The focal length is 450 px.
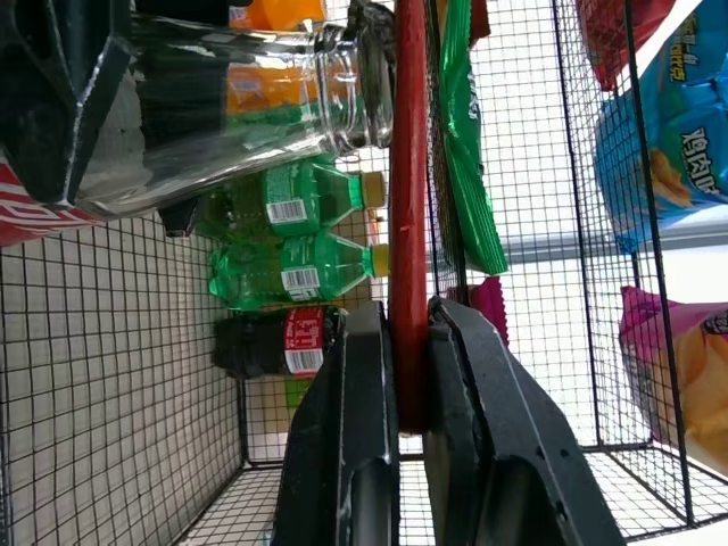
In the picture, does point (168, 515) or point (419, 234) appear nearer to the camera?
point (419, 234)

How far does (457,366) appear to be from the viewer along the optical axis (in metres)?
0.071

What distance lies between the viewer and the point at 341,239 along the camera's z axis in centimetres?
39.6

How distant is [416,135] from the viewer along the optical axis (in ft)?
0.283

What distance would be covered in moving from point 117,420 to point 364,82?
0.257m

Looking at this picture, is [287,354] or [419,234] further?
[287,354]

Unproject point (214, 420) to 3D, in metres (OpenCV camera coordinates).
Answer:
(-0.128, 0.131, 0.398)

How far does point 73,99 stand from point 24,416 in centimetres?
19.2

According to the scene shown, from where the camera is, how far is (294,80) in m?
0.101

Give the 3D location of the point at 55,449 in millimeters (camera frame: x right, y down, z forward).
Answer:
(-148, 86, 217)

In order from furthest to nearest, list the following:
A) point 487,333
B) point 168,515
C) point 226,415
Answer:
1. point 226,415
2. point 168,515
3. point 487,333

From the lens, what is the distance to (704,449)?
11.72 inches

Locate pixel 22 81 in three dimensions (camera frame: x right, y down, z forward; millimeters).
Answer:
(-53, -30, 70)

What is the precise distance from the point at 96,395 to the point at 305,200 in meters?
0.201

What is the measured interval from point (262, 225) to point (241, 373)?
12.9 centimetres

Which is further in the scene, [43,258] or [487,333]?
[43,258]

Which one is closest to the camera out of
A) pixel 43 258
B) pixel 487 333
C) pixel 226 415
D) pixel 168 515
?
pixel 487 333

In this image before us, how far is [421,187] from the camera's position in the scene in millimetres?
85

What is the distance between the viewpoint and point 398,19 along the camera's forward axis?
95 mm

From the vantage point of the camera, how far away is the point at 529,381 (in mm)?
68

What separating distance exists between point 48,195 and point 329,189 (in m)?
0.298

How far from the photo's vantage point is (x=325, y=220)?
1.229 ft
